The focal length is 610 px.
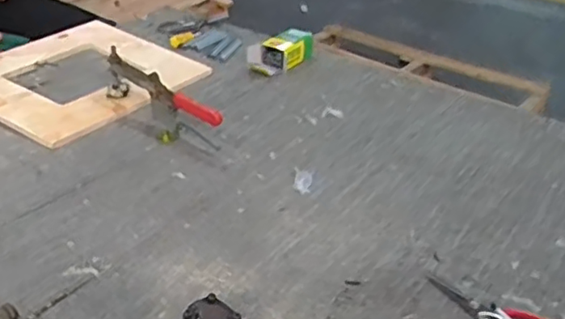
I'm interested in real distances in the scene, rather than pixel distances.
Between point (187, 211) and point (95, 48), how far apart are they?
0.621 m

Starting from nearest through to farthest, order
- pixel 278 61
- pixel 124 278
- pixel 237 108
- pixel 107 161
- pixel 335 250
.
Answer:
pixel 124 278, pixel 335 250, pixel 107 161, pixel 237 108, pixel 278 61

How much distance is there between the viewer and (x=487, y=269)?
829 mm

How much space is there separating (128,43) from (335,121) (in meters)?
0.549

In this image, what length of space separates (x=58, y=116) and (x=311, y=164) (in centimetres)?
49.0

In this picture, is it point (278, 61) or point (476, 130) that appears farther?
point (278, 61)

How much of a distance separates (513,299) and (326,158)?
38.6 cm

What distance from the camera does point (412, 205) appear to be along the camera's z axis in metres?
0.973

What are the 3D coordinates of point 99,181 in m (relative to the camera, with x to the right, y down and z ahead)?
(-0.296, 0.036, 0.970)

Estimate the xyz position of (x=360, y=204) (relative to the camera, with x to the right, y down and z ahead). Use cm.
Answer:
(12.0, 7.0, 95.8)

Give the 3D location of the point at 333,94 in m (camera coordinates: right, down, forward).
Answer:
(0.104, -0.133, 1.267)

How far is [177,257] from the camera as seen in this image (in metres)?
0.831

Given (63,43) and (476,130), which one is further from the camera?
(63,43)

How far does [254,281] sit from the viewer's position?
0.791m

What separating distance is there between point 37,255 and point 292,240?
0.355 metres

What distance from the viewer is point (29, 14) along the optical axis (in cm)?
163.0

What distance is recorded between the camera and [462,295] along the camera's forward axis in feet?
2.580

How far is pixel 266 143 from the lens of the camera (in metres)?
1.092

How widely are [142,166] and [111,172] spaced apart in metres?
0.054

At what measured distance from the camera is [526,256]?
86.0cm

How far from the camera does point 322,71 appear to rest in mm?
1352

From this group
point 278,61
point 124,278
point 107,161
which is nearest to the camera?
point 124,278

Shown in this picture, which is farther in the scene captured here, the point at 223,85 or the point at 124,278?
the point at 223,85
